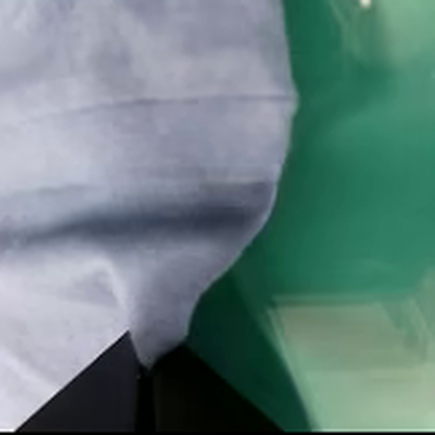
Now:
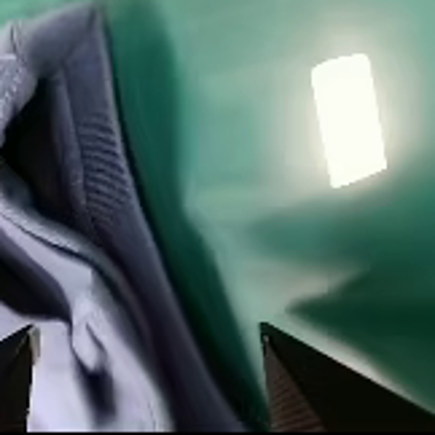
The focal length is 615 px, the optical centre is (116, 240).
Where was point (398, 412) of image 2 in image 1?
on the gripper
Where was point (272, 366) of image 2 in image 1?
on the gripper
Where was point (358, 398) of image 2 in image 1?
on the gripper
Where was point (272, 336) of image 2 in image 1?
on the gripper
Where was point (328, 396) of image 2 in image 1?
on the gripper
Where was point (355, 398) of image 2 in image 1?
on the gripper
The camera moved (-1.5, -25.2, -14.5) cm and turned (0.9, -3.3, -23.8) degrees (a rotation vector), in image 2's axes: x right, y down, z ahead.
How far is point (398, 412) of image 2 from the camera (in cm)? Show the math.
Match in image 1: it moves with the camera, so can't triangulate
Depth ≈ 10.9 cm
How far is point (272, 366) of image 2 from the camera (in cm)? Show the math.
Match in image 1: it moves with the camera, so can't triangulate
Depth ≈ 15.2 cm
